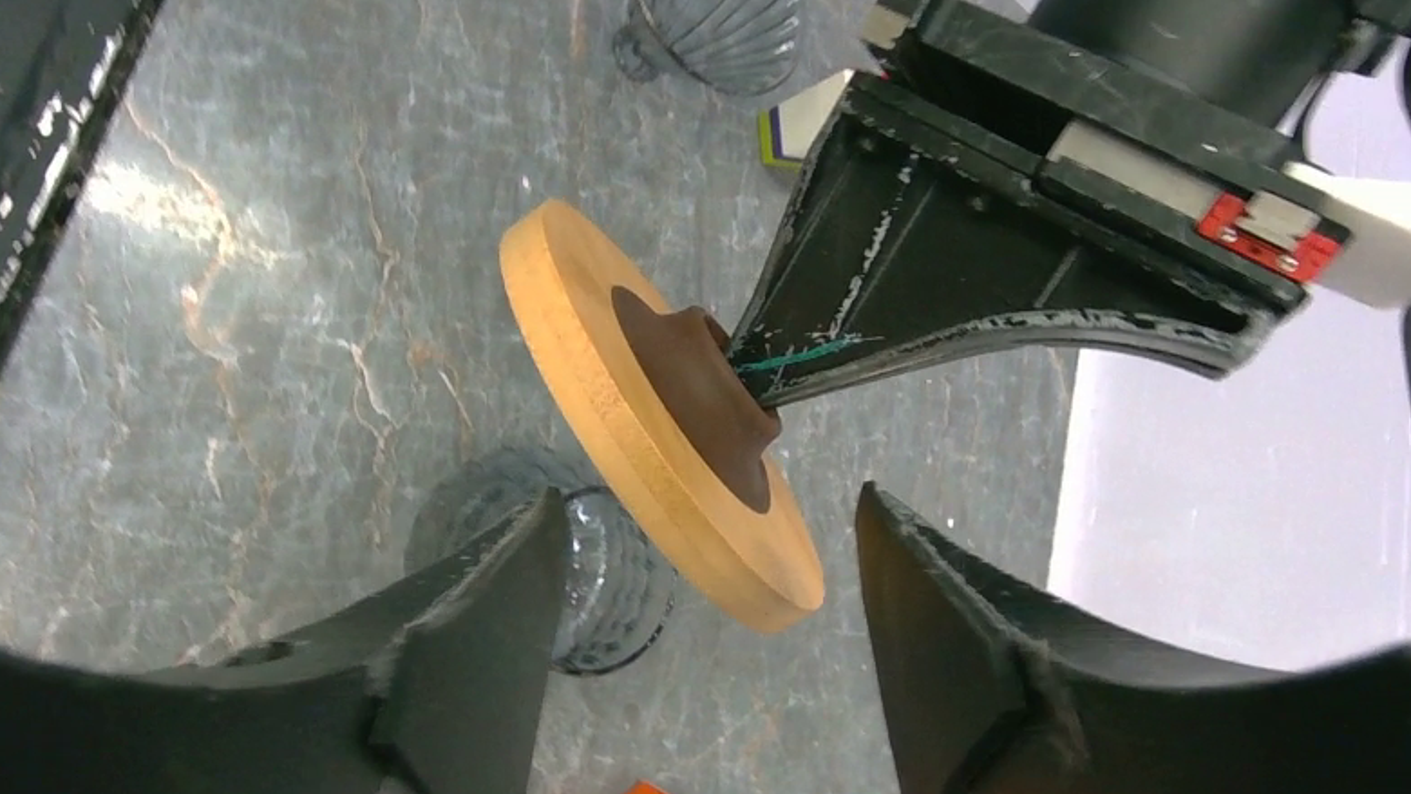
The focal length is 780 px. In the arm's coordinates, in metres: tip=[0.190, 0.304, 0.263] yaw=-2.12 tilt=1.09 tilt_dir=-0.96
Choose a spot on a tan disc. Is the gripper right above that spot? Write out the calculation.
Tan disc: at (735, 541)
Spot straight below the gripper: (705, 506)
Offset right in the image ≈ 0.009 m
Offset up in the image ≈ -0.007 m
Image right, in the arm's axes = (cos(yaw), sin(yaw)) = (cos(-2.12), sin(-2.12)) = (-0.522, -0.853)
Image up, in the arm's axes = (-sin(yaw), cos(yaw)) = (0.853, -0.522)
Move = offset right × image right + offset up × image up = 0.009 × (-0.522, -0.853) + (-0.007) × (0.853, -0.522) = (-0.011, -0.004) m
New position = tip + move = (0.190, 0.304) + (-0.011, -0.004) = (0.179, 0.300) m
Length of the move = √((-0.011)² + (-0.004)²) = 0.012 m
Lined up (within 0.02 m)? 0.012 < 0.02, so yes
